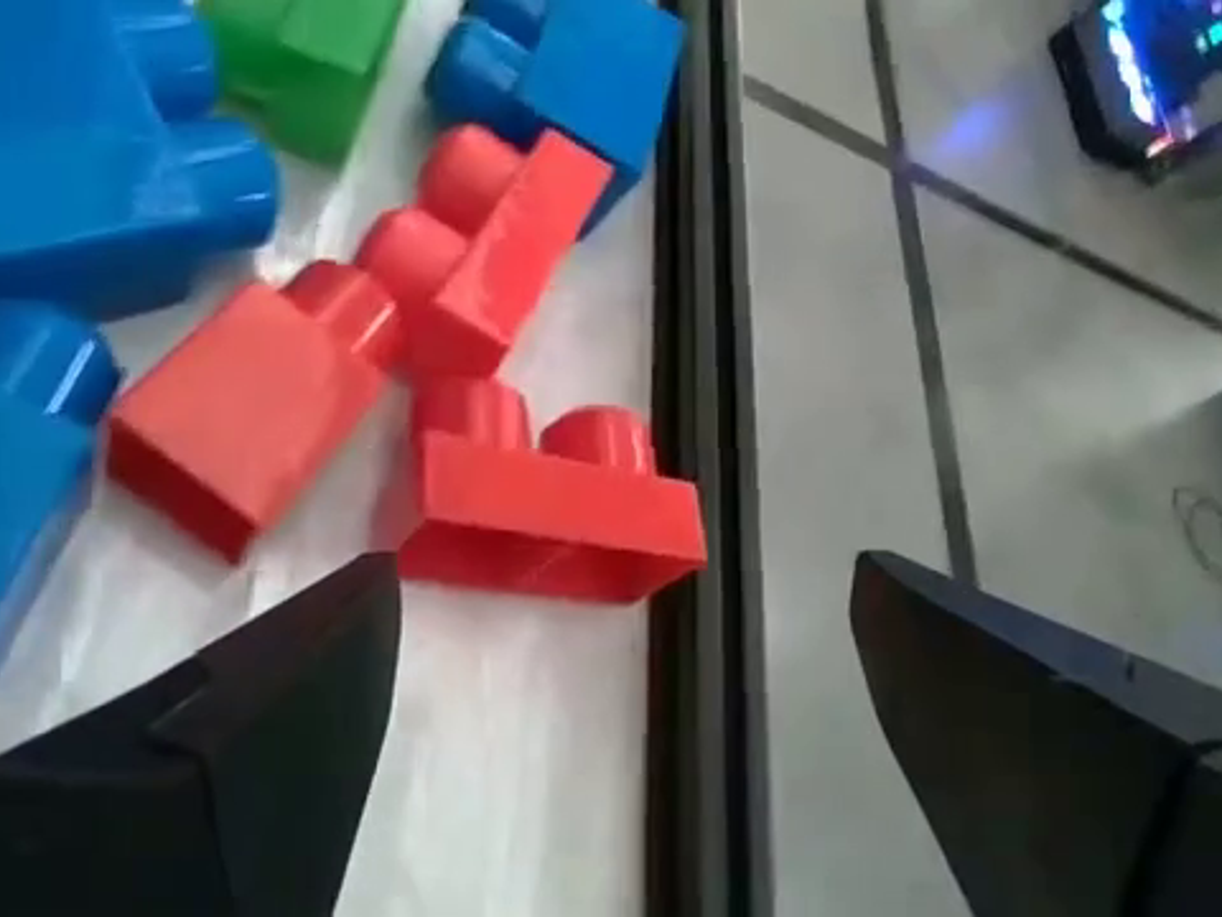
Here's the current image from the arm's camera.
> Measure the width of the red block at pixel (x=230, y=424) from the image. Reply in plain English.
That'd be about 3 cm.
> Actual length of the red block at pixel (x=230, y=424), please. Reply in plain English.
Around 6 cm, longest side.
